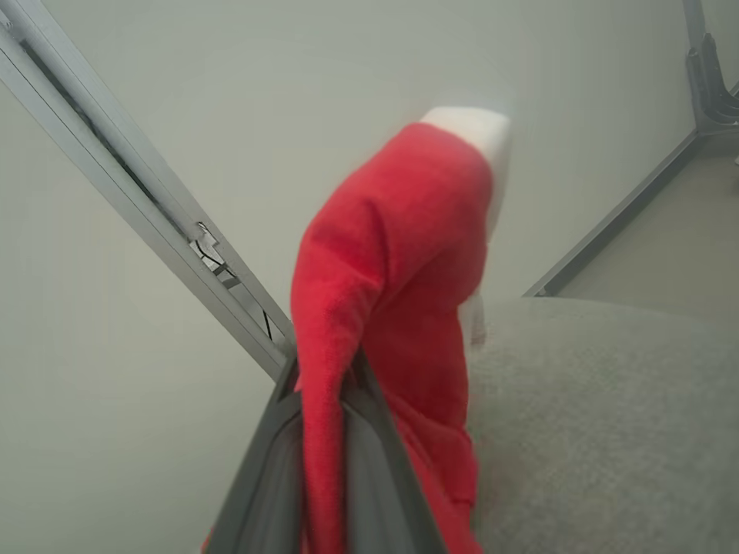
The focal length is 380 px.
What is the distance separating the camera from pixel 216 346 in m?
0.454

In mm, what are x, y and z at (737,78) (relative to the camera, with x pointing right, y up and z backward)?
(675, 364, -779)

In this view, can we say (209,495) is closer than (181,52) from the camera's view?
No

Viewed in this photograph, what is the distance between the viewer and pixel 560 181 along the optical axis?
0.653 m

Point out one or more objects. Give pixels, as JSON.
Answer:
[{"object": "white band", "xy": [473, 126]}, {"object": "red garment", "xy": [399, 254]}]

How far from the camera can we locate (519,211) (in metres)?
0.631

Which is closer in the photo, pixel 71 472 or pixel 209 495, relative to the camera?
pixel 71 472

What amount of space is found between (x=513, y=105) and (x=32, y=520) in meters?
0.823

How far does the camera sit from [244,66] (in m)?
0.417

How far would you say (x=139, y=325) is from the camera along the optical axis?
16.04 inches

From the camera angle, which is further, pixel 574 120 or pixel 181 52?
pixel 574 120

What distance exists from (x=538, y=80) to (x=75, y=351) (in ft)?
2.287

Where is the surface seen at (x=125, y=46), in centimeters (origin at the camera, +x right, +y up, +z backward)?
(-24.1, 22.9, -36.3)

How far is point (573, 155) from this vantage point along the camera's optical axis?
65.1 centimetres

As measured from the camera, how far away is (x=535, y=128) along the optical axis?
1.993ft

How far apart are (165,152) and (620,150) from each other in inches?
27.57

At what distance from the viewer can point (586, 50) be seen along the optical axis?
0.617m

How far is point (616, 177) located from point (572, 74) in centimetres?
19.7
